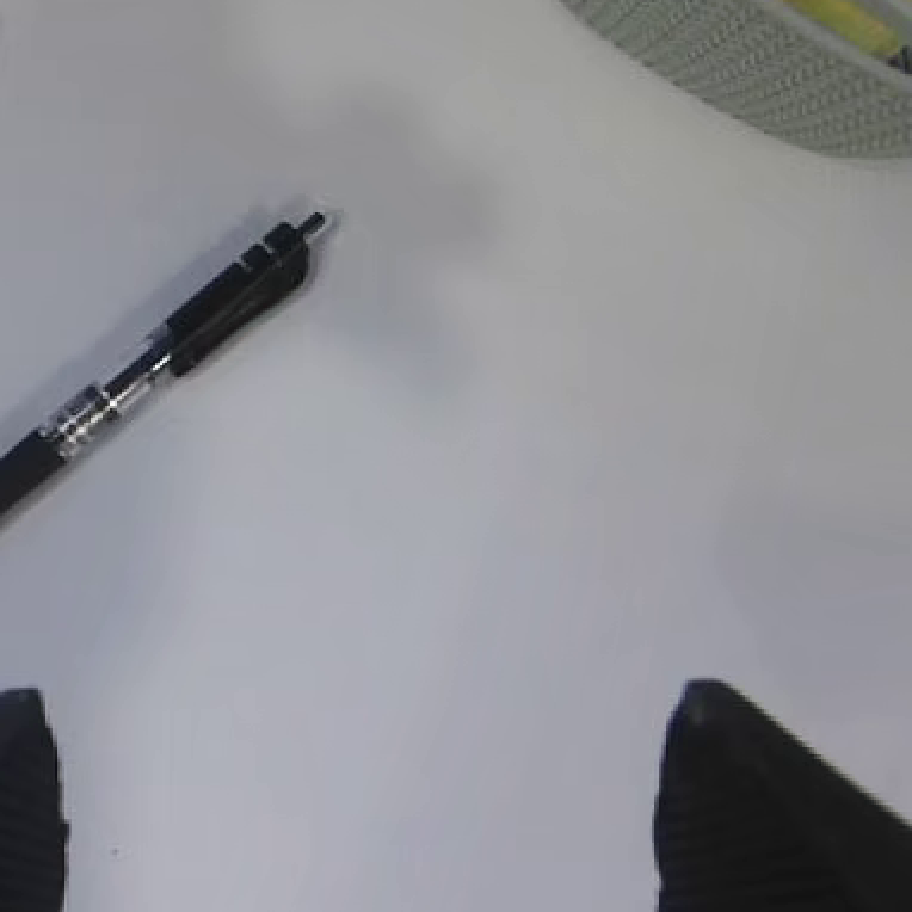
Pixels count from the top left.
Question: gripper stays still: does the pen at pixel (113, 397) need to go right to line up with it? Answer yes or no.
Answer: yes

Question: In the photo, is the basket at pixel (746, 68) right or left of the pen at pixel (113, 397)?
Answer: right

Question: In the image, to move the pen at pixel (113, 397) to the basket at pixel (746, 68), is the direction down or up?
Answer: up

